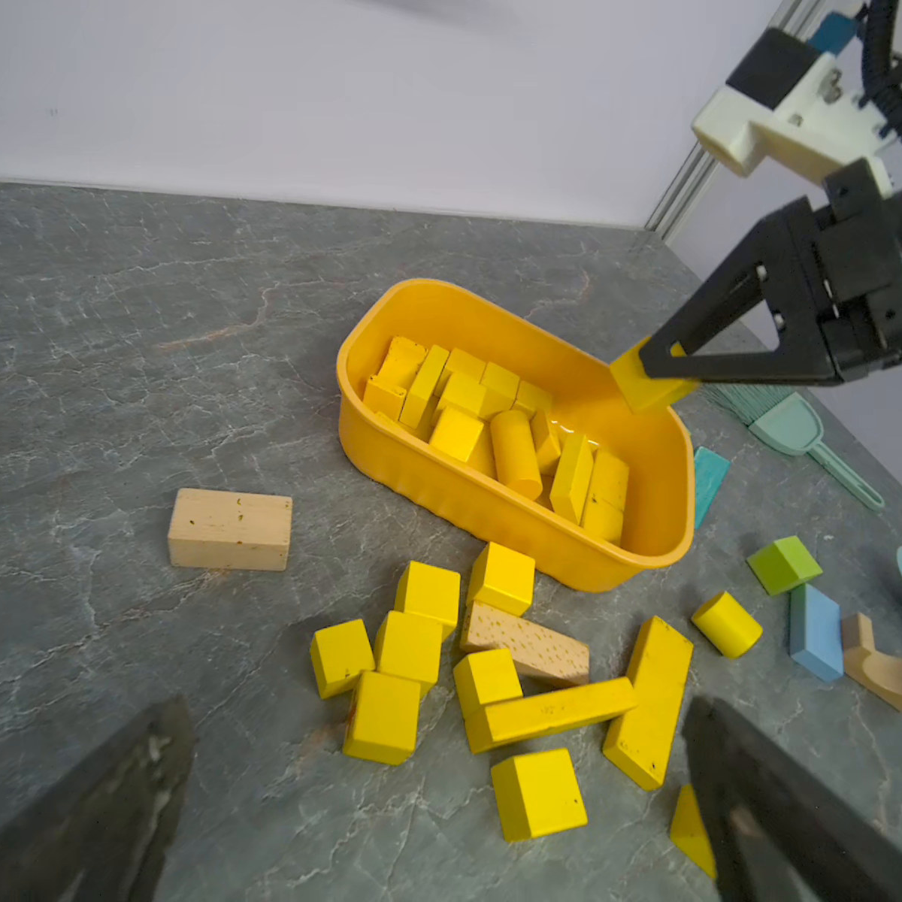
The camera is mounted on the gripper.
Q1. If I wanted my jaws lined up with the tub located at 476,500, how far would I slide sideways?
A1. 32 mm right

Q2. How far forward along the approach axis does the tub located at 476,500 sit relative to the gripper's fingertips?
A2. roughly 194 mm

